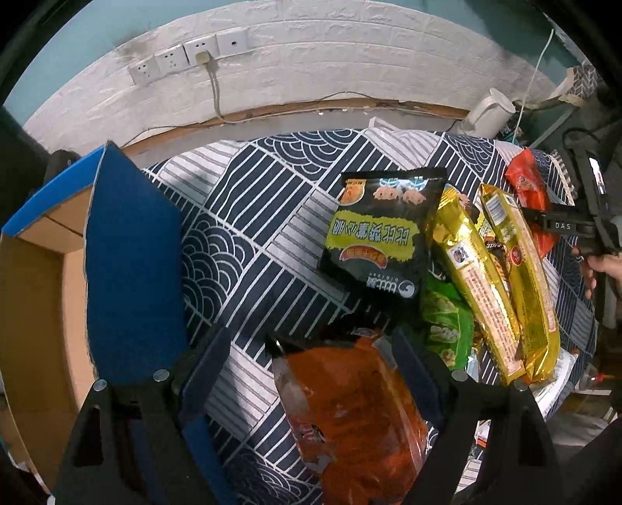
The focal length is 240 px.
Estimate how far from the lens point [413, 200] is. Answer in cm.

15.0 cm

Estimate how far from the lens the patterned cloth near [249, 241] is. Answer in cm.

17.9 cm

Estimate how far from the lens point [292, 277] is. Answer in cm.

18.1 cm

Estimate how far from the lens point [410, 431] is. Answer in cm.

9.6 cm

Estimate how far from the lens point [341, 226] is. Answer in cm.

16.8 cm

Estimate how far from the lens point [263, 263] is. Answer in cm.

17.8 cm

